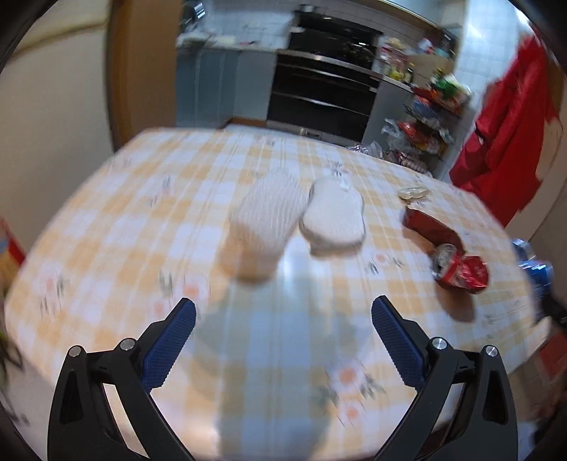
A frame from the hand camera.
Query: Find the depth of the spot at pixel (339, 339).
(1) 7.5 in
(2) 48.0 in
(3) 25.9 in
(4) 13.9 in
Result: (1)
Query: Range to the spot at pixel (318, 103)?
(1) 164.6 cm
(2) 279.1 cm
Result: (1)
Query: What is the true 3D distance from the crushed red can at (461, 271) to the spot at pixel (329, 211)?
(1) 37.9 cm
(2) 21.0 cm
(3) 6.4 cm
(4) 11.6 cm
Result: (2)
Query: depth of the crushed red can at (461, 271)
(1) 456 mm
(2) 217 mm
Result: (2)
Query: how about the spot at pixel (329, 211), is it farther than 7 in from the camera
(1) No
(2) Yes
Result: (2)
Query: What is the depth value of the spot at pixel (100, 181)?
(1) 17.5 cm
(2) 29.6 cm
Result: (2)
